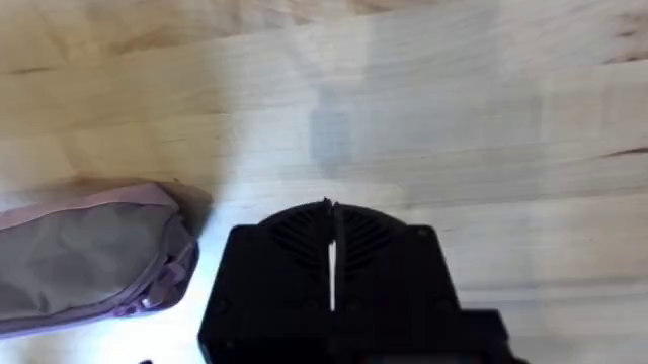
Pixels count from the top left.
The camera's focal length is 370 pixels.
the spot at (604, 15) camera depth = 198 mm
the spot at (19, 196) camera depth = 313 mm
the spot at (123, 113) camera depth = 260 mm
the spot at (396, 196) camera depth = 275 mm
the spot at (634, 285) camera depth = 300 mm
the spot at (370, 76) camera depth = 228 mm
